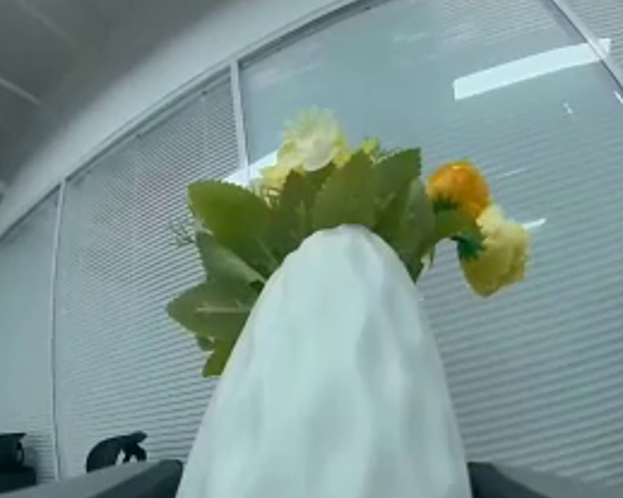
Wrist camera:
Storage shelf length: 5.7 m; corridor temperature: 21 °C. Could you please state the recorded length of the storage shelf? The recorded length of the storage shelf is 5.7 m.
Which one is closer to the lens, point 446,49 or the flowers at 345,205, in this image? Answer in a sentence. Pretty sure it's the flowers at 345,205.
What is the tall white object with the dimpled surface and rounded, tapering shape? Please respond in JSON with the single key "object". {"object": "vase"}
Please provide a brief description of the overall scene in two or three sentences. A white vase with a textured surface stands in the foreground, viewed from a low angle, and holds green leaves with yellow and orange flowers. Behind it is a wall of large glass panels with horizontal blinds. Some dark objects are partly visible near the lower edge of the view.
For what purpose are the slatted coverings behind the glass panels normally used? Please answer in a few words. Blocking light and providing privacy.
